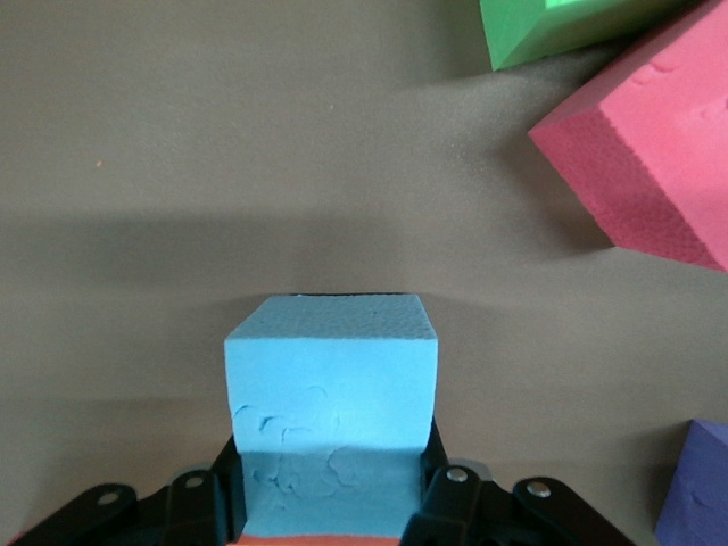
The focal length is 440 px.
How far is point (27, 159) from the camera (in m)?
0.185
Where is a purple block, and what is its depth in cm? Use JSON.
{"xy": [694, 518], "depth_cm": 18.1}
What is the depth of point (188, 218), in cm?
18.6
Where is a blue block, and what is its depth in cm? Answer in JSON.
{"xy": [332, 374], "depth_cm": 12.1}
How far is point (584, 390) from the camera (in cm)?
19.1
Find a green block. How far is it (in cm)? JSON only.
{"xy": [524, 29], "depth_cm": 12.6}
